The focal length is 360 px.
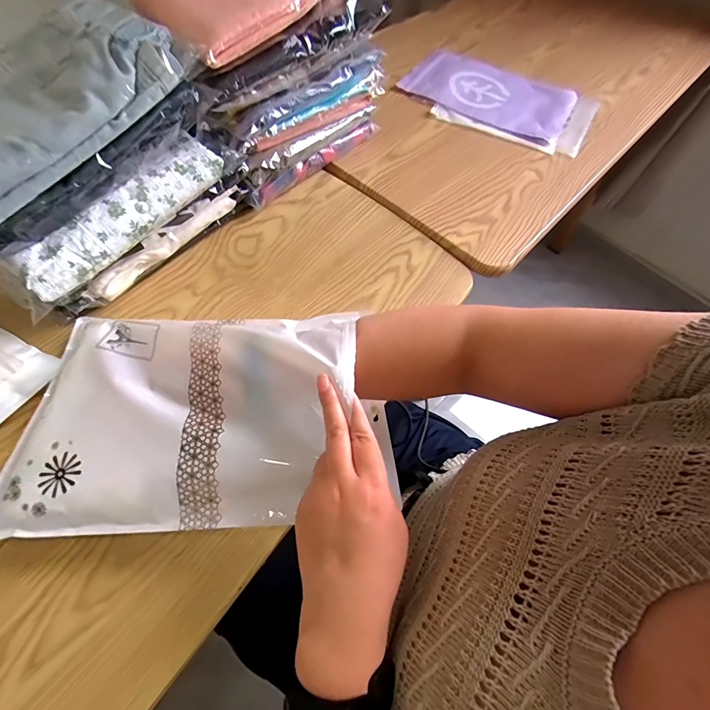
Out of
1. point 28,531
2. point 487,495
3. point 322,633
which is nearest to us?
point 322,633

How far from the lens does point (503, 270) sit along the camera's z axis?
1.684 feet

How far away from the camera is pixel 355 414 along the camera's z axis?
0.265 m

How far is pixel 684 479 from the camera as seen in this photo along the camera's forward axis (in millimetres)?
164

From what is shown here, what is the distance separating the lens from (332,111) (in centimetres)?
51.9

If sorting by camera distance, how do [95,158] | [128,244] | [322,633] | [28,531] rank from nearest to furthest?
[322,633] → [28,531] → [95,158] → [128,244]

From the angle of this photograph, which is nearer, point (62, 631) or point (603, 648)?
point (603, 648)

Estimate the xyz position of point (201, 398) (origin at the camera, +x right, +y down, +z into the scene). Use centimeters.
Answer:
(-13.8, 3.9, 32.2)

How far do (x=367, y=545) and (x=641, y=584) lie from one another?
0.446ft

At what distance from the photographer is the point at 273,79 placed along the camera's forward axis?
43.6 centimetres

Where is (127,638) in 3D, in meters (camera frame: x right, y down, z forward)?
(-0.189, 0.236, 0.299)

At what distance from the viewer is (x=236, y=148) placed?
440 millimetres

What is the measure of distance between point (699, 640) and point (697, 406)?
0.327 ft

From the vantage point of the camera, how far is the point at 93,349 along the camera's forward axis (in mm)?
362

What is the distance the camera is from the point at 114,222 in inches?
14.39

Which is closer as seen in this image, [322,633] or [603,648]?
[603,648]

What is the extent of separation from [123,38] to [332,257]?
29.7 cm

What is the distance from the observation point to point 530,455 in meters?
0.238

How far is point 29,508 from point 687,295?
6.977ft

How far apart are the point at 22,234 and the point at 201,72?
240mm

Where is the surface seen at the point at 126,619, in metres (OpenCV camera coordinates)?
(-0.195, 0.226, 0.306)

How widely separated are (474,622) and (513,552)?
4.3cm
